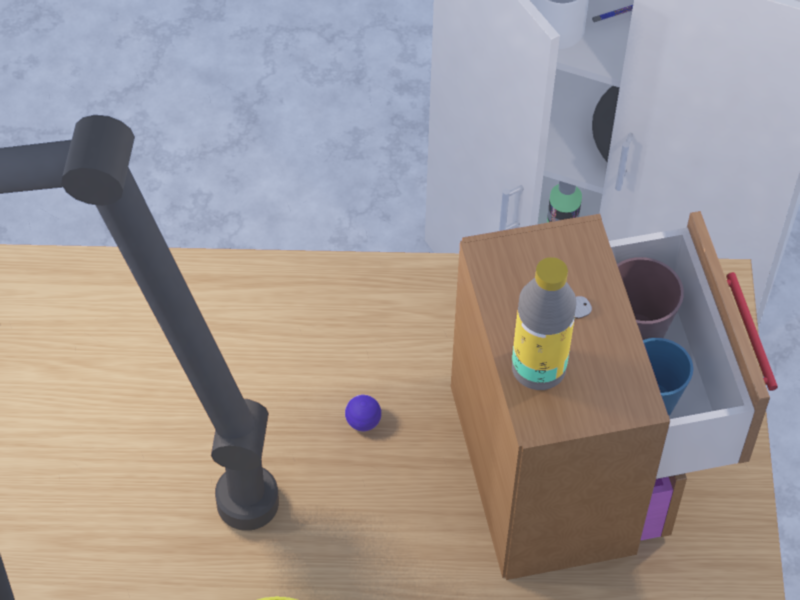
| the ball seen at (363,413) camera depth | 2.27 meters. |
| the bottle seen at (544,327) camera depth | 1.89 meters. |
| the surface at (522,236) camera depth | 2.09 meters. |
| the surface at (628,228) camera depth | 3.23 meters. |
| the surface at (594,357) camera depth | 2.00 meters. |
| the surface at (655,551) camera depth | 2.22 meters. |
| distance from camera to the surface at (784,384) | 3.32 meters. |
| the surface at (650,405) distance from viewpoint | 1.97 meters. |
